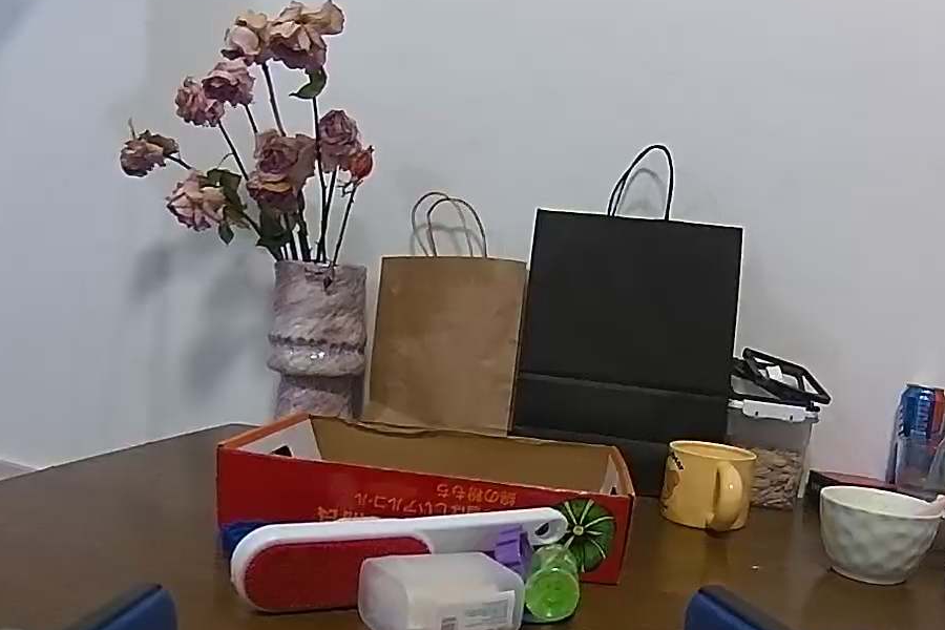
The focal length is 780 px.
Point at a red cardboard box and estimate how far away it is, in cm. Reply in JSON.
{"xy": [300, 466], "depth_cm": 60.2}
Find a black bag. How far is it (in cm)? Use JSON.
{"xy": [627, 334], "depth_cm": 89.6}
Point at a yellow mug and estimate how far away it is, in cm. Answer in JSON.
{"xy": [708, 481], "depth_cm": 75.2}
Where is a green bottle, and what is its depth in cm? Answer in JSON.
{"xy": [550, 585], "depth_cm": 44.6}
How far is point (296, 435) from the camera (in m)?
0.779
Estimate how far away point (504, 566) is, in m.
0.500
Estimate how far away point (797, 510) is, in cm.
84.5
